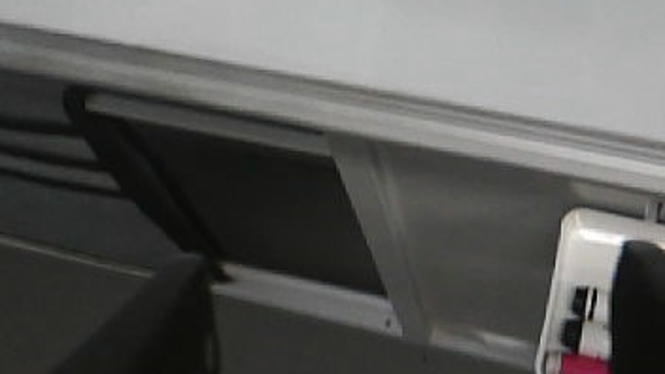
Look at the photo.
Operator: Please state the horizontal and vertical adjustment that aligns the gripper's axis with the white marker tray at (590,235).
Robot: right 3.3 inches, down 6.0 inches
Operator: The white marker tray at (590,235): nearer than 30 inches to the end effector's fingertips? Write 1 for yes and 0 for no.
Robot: 1
